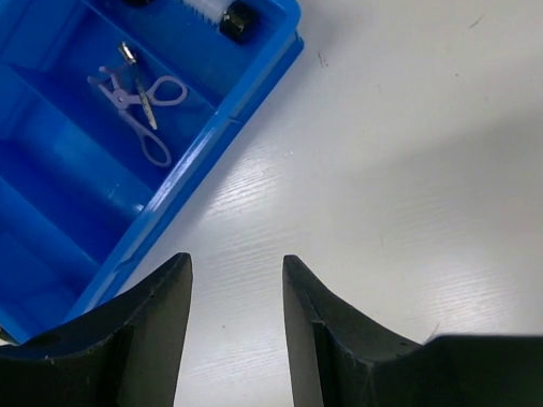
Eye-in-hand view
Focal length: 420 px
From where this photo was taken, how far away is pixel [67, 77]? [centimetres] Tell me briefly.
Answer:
Looks like 38.9cm.
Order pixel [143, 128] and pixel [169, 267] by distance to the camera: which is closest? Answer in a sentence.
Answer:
It looks like pixel [169, 267] is nearer.
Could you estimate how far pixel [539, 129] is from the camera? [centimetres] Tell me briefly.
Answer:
Roughly 34.0cm from the viewpoint.
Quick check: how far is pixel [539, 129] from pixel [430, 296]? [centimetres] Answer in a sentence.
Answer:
I get 16.0cm.
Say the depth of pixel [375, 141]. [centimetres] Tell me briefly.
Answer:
Close to 35.9cm.
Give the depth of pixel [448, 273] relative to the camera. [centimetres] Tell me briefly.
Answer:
Looks like 36.4cm.
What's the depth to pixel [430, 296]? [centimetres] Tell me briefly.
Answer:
36.8cm from the camera.
